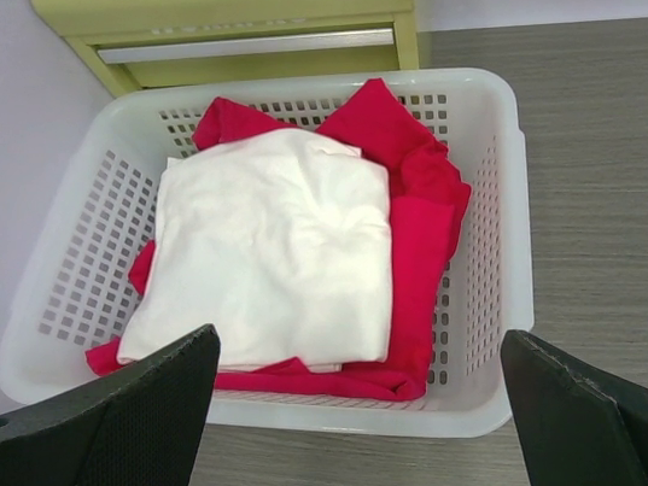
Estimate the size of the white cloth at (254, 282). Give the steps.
True size ~ 18.2 cm
Endpoints: (254, 138), (254, 368)
Size in the image = 368 - 138 = 230 px
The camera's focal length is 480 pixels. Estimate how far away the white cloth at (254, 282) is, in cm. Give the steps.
Distance = focal length * true size / size in the image = 480 * 18.2 / 230 = 38.0 cm
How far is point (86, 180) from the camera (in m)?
0.381
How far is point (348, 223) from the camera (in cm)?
35.8
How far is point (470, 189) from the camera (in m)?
0.378
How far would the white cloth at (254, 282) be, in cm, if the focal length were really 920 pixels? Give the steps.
Distance = focal length * true size / size in the image = 920 * 18.2 / 230 = 72.8 cm
